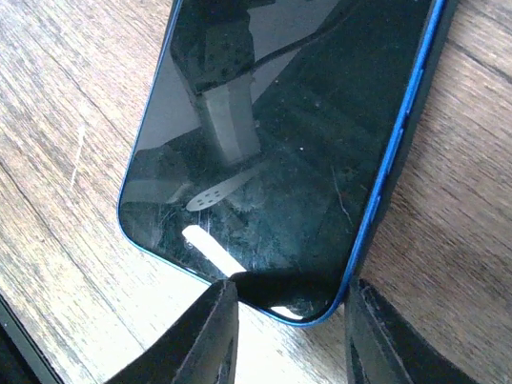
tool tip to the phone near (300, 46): 0.066 metres.
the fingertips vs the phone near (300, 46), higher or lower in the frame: Lower.
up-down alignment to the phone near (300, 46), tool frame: 0.059 metres up.
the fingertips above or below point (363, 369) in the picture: Above.
